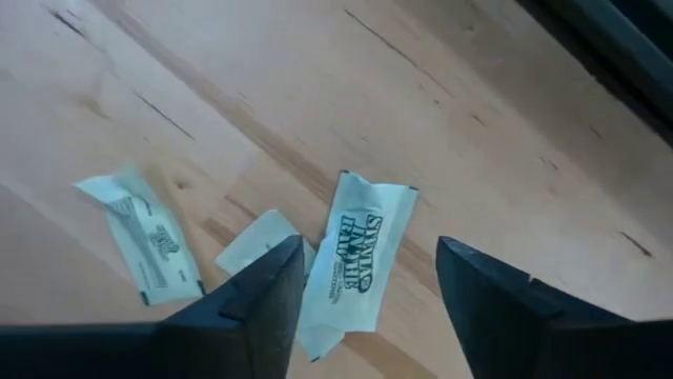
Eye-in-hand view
1. How far forward must the end effector still travel before its fingertips come level with the flat sachet near (x=358, y=253)?
About 2.4 centimeters.
2. L/R offset to the flat sachet near (x=358, y=253) from the tips?
Left 0.4 centimeters.
